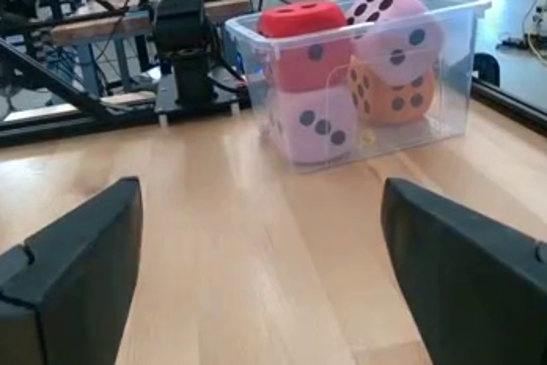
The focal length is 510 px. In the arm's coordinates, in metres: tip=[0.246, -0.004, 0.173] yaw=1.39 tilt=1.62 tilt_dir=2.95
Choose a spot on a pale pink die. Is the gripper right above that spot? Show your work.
Pale pink die: at (318, 125)
Spot straight below the gripper: below the image
Error right in the image ≈ 0.072 m
Error up in the image ≈ 0.407 m
Image right, in the arm's axes = (cos(yaw), sin(yaw)) = (cos(1.39), sin(1.39)) = (0.180, 0.984)
Image up, in the arm's axes = (-sin(yaw), cos(yaw)) = (-0.984, 0.180)
Move = error right · image right + error up · image up = 0.072 · (0.180, 0.984) + 0.407 · (-0.984, 0.180) = (-0.388, 0.144) m
Goal = tip + move = (0.246, -0.004) + (-0.388, 0.144) = (-0.142, 0.140) m
Length of the move = √((-0.388)² + 0.144²) = 0.414 m
Lined up (within 0.02 m)? 0.414 ≥ 0.02, so no
